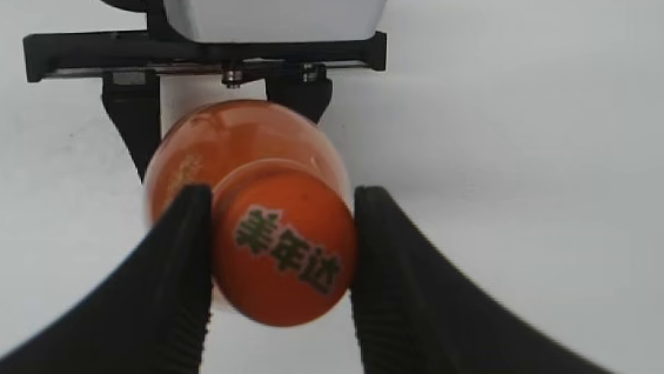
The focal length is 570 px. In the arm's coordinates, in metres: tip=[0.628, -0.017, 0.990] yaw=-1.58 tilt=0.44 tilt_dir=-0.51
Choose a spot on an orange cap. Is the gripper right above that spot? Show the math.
Orange cap: at (284, 258)
Spot straight below the gripper: (284, 235)
Offset right in the picture: about -0.003 m
Offset up in the picture: about -0.001 m
Picture right, in the arm's axes = (cos(yaw), sin(yaw)) = (cos(-1.58), sin(-1.58)) = (-0.009, -1.000)
Picture up, in the arm's axes = (-sin(yaw), cos(yaw)) = (1.000, -0.009)
Move = offset right * picture right + offset up * picture up = -0.003 * (-0.009, -1.000) + (-0.001) * (1.000, -0.009) = (-0.001, 0.003) m
Target = tip + move = (0.628, -0.017) + (-0.001, 0.003) = (0.627, -0.014) m
Distance to move = sqrt((-0.001)^2 + 0.003^2) = 0.003 m
Lined up (within 0.02 m)? 0.003 < 0.02, so yes
